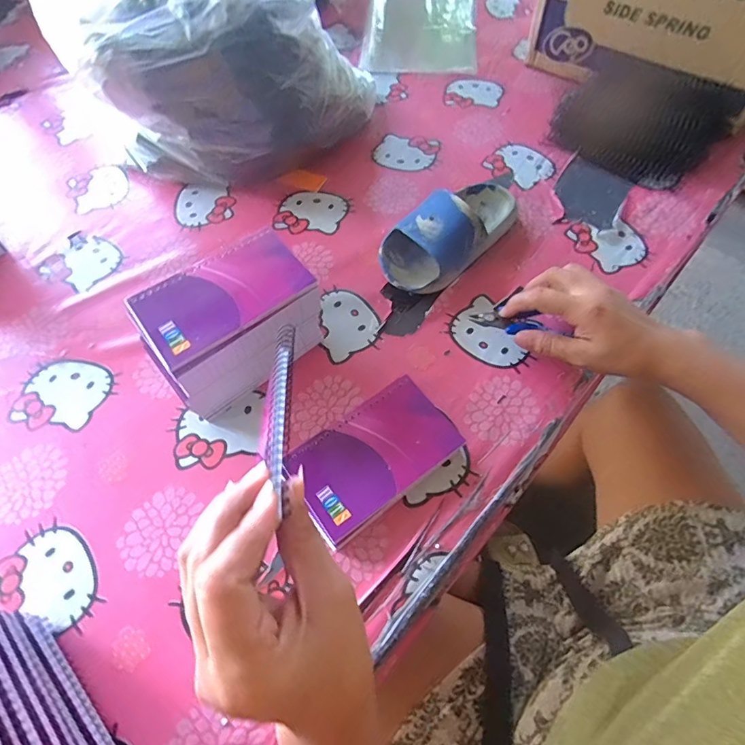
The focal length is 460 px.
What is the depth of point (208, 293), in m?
0.361
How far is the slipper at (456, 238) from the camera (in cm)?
47.6
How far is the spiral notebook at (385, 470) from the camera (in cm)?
37.6
